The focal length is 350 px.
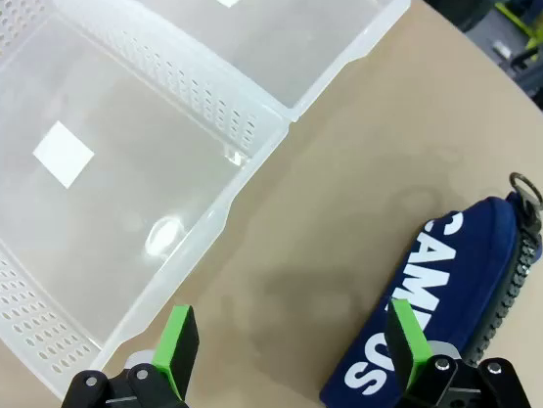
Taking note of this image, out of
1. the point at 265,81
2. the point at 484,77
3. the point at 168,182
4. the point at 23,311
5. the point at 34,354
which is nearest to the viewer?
the point at 34,354

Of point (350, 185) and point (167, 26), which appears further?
point (350, 185)

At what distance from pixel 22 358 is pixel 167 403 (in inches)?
5.81

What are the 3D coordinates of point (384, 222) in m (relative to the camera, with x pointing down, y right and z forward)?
(0.015, 0.090, 0.273)

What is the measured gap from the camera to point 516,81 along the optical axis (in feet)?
3.872

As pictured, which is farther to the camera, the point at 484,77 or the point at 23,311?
the point at 484,77

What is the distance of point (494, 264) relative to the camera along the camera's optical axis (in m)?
0.185

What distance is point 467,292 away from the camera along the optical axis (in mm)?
193

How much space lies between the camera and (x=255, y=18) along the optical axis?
28.9 centimetres

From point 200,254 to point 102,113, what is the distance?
6.34 inches

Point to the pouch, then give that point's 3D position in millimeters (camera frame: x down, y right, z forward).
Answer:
(442, 290), at (58, 115, 215)

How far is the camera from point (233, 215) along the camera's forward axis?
0.854 ft

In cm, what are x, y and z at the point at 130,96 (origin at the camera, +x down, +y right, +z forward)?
(-8.7, -11.5, 26.4)

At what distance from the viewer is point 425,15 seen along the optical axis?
0.317 m

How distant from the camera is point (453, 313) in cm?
19.2

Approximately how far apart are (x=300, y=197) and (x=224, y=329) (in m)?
0.114

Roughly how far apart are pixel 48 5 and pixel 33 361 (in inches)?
12.19

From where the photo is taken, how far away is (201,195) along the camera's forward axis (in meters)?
0.258
